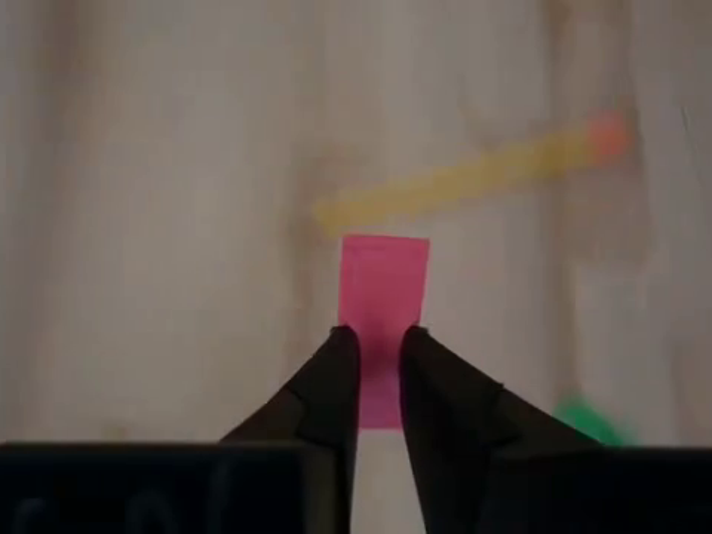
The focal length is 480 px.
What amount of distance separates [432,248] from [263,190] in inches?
3.46

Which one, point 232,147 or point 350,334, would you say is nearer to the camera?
point 350,334

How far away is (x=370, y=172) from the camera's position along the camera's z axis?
0.795 feet

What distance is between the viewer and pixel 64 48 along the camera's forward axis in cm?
23.9

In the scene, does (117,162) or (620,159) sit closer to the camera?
(117,162)

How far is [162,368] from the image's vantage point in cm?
21.4

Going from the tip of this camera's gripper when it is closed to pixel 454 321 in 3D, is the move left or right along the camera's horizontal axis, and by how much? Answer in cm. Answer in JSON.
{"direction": "right", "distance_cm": 4.0}

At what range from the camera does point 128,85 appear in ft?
0.783

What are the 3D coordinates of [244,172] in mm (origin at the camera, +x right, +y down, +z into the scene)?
(-55, -46, 236)

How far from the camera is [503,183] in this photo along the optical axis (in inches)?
9.78

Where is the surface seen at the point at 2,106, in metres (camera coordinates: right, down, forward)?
(-0.175, -0.079, 0.230)

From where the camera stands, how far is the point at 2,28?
23.8 cm

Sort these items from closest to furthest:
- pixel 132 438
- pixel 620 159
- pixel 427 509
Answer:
pixel 427 509 → pixel 132 438 → pixel 620 159

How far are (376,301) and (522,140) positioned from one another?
189 mm

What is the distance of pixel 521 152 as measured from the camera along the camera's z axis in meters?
0.253

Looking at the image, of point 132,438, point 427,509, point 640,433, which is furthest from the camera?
point 640,433

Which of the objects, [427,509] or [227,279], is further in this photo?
[227,279]

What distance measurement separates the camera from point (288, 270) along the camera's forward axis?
9.00 inches

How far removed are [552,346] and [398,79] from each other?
157 millimetres

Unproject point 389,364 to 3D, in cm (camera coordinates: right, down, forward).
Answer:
(0.7, 2.1, 10.3)

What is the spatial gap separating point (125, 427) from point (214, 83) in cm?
17.1

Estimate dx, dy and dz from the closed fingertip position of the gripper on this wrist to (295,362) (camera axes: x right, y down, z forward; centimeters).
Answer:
(-3.5, 2.4, 11.1)

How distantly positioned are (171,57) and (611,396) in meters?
0.277

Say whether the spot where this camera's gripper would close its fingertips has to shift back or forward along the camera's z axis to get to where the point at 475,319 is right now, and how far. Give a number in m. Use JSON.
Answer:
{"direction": "forward", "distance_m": 0.123}

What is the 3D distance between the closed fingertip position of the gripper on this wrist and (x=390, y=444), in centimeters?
12.4

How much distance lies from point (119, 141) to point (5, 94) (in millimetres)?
62

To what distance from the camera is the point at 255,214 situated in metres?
0.232
